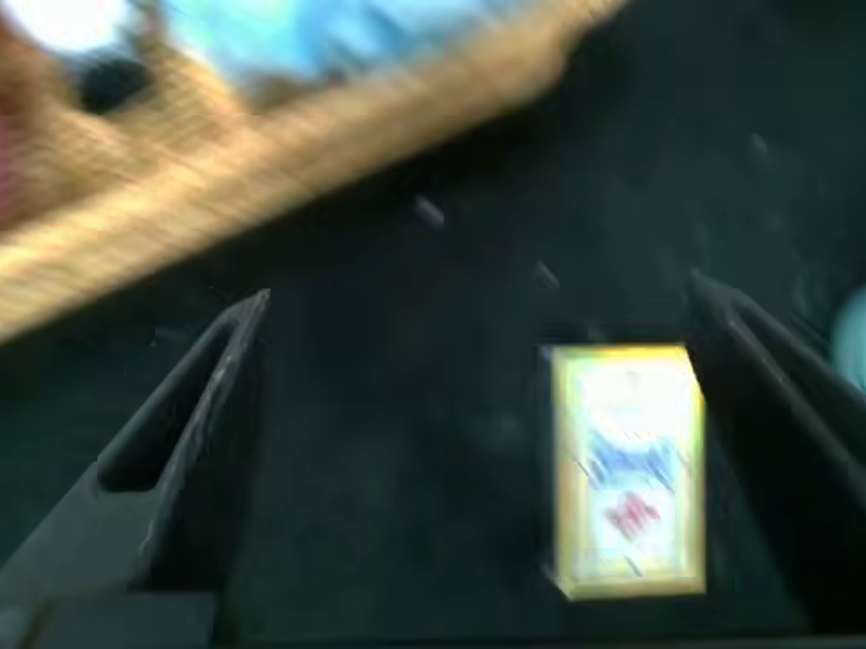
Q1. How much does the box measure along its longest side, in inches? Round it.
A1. Approx. 4 in

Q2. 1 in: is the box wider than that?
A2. Yep

